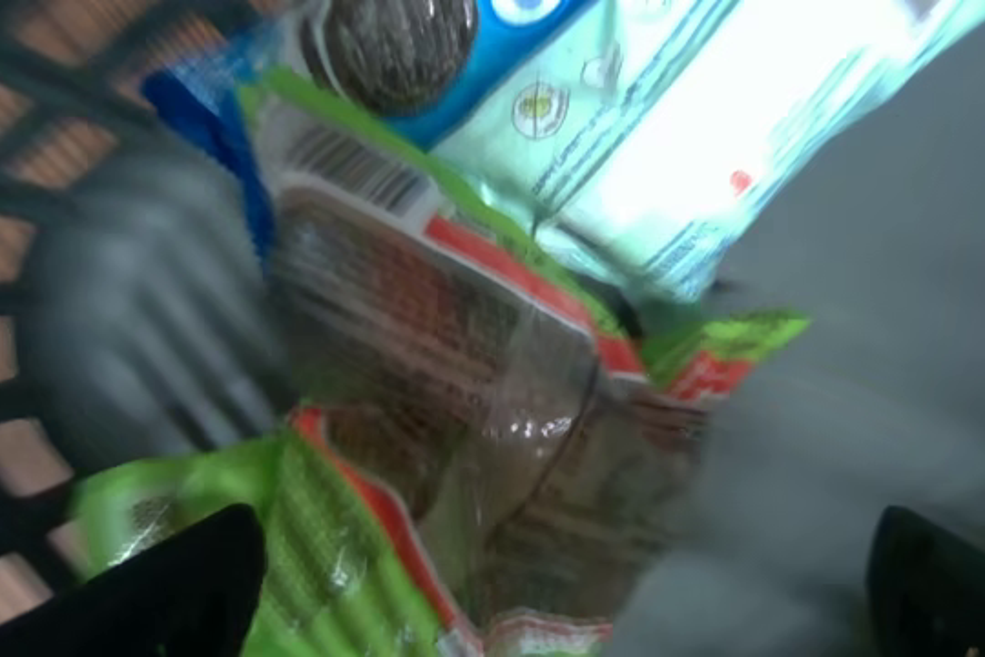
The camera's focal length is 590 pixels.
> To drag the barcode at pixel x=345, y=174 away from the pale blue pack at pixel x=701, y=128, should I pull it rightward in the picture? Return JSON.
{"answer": "no"}
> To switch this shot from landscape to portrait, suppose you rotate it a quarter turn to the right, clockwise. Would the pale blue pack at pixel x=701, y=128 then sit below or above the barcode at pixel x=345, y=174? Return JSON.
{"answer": "below"}
